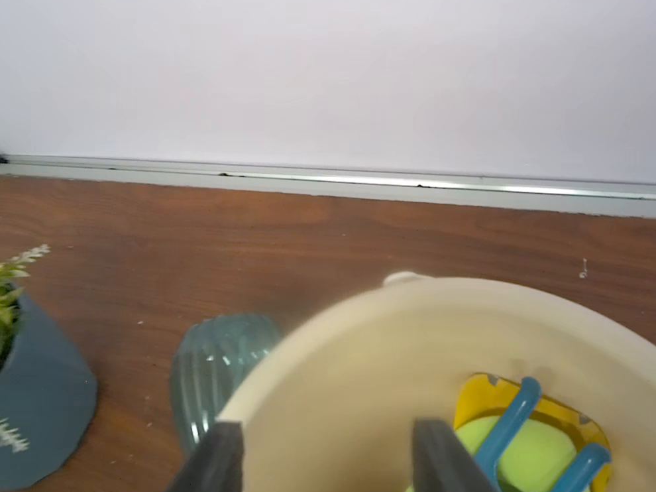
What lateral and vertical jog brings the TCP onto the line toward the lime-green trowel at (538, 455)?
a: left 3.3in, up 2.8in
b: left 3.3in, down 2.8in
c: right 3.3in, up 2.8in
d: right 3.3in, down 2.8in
d
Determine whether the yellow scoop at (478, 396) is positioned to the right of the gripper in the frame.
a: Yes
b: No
a
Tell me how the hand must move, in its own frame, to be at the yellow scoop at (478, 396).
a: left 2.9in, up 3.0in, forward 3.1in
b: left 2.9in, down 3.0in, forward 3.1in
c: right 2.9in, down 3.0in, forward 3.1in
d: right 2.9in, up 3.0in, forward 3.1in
c
